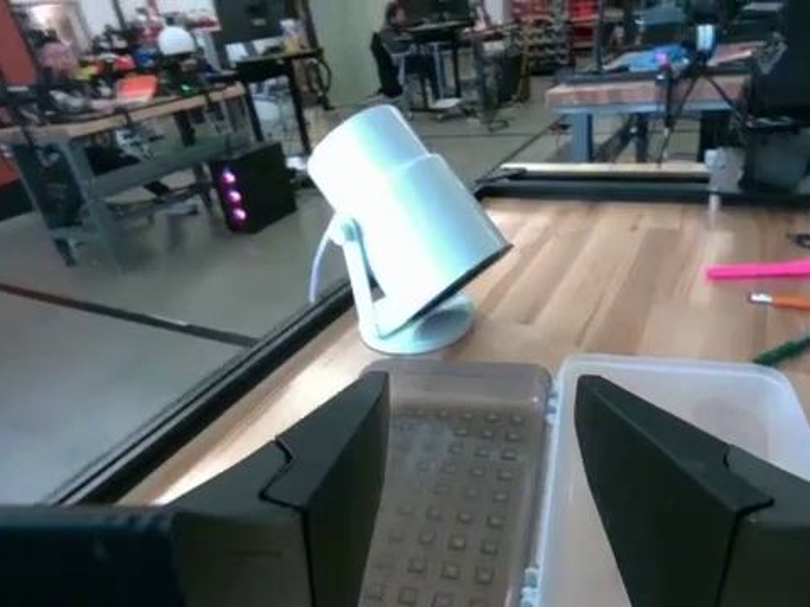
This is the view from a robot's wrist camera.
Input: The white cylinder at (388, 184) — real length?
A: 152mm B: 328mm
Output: A: 152mm
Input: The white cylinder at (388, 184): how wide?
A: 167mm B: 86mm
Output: B: 86mm
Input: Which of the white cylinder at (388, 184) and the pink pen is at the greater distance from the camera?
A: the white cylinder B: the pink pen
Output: B: the pink pen
